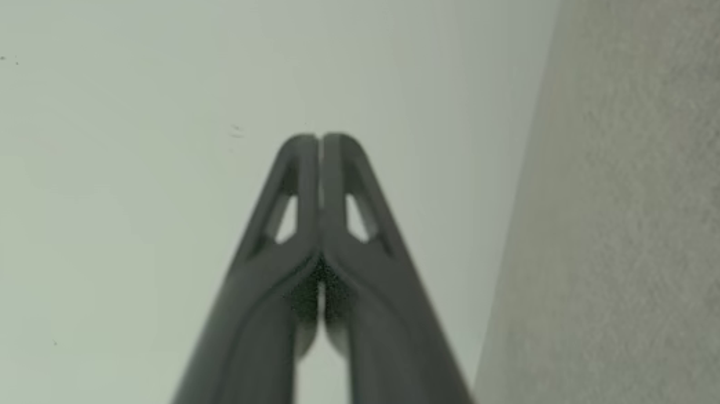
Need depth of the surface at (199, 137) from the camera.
66.5 cm
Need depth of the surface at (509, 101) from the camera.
68.7 cm
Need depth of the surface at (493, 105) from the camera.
69.0 cm
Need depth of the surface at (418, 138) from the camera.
71.0 cm
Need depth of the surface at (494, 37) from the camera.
64.0 cm
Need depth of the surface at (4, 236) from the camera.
71.9 cm
